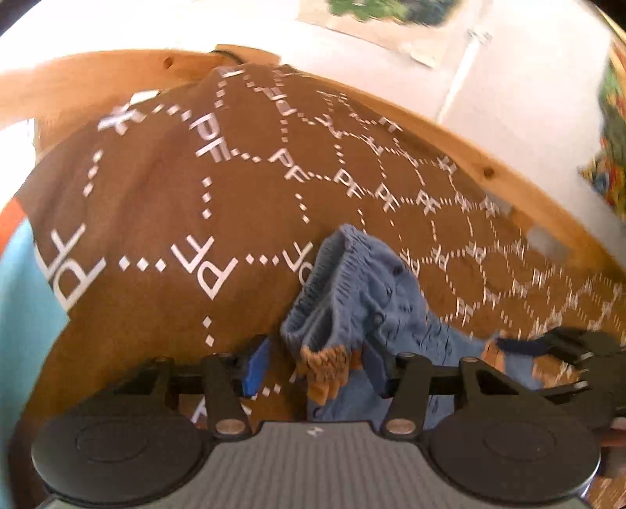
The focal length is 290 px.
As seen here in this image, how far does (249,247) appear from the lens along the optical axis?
0.160 m

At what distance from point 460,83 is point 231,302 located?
1.653ft

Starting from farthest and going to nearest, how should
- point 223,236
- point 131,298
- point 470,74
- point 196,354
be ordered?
point 470,74 → point 223,236 → point 196,354 → point 131,298

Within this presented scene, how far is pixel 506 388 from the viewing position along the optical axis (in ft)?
0.224

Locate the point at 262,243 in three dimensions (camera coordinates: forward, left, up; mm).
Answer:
(168, 32, 16)

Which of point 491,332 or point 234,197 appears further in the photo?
point 491,332

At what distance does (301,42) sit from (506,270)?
1.670 feet

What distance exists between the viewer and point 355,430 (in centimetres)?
6.0

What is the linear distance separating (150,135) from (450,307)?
1.047ft

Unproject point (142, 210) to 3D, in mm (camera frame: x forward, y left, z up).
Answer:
(115, 80, 28)

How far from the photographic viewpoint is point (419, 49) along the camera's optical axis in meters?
0.363

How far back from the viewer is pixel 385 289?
19.8 centimetres

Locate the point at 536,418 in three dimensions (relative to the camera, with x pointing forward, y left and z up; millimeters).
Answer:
(51, -56, -37)

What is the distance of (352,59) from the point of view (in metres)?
0.399

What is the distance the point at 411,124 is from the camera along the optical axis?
388mm

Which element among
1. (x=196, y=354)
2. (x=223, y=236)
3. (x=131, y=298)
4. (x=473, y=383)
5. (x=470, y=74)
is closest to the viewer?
(x=473, y=383)

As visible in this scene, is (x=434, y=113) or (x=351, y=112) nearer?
(x=351, y=112)

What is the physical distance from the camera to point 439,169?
0.389 metres

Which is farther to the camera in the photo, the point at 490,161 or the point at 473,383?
the point at 490,161

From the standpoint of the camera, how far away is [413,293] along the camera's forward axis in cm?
22.1

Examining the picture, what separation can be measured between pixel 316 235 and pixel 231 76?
0.139m

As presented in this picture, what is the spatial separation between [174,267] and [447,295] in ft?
0.950

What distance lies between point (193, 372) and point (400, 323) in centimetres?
14.9
